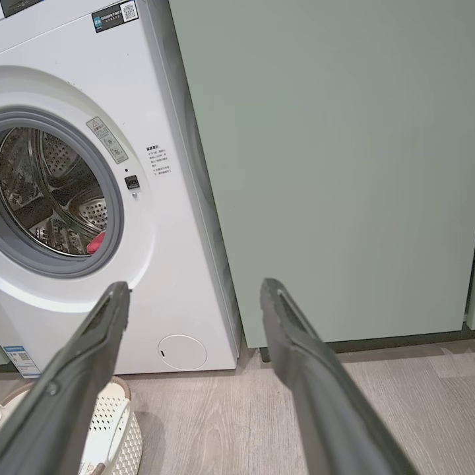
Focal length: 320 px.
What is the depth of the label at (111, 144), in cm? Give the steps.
Physical size ≈ 8.6 cm
Opposite edges: (92, 119), (123, 160)
Size in pixels = √((123 - 92)² + (160 - 119)²) = 51 px
Distance = focal length × physical size / size in pixels = 320 × 8.6 / 51 = 54.0 cm
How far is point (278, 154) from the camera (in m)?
0.516
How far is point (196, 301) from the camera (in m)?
0.666
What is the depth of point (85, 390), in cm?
7.2
